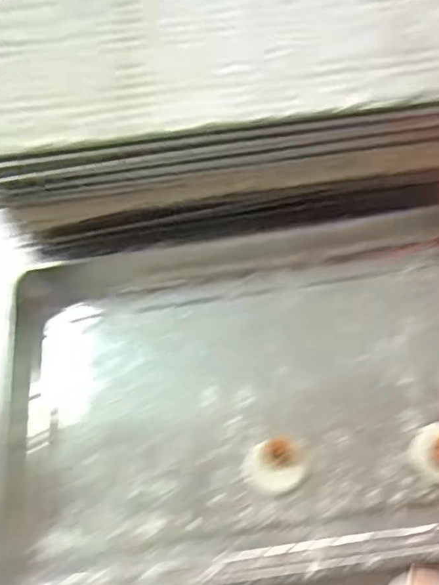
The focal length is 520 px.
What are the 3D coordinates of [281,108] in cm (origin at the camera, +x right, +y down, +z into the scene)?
(6.7, -17.7, 57.2)

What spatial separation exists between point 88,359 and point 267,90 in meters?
0.352

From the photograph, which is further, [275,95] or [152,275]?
[152,275]

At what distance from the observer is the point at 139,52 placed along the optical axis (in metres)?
0.647

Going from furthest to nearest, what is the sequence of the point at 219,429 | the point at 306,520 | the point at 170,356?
the point at 170,356 > the point at 219,429 > the point at 306,520

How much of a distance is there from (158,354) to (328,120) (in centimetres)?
31.3

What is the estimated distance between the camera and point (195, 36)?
0.648 meters

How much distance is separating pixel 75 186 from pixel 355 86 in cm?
31.1

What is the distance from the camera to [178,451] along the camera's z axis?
1.847ft

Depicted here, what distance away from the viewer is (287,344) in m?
0.607

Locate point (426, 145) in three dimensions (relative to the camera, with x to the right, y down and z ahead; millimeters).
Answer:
(228, -156, 582)

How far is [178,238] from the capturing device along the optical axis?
0.713 meters

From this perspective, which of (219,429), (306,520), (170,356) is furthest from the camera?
(170,356)

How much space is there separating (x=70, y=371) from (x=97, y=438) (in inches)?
3.57

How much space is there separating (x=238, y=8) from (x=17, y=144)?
0.926ft

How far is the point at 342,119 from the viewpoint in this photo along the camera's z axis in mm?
566

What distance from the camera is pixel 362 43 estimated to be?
61.5 centimetres

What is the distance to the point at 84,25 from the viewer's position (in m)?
0.685

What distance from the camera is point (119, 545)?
52.0cm

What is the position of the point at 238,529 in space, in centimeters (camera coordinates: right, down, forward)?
(1.7, 24.2, 50.1)

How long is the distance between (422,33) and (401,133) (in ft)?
0.379

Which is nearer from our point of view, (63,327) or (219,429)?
(219,429)
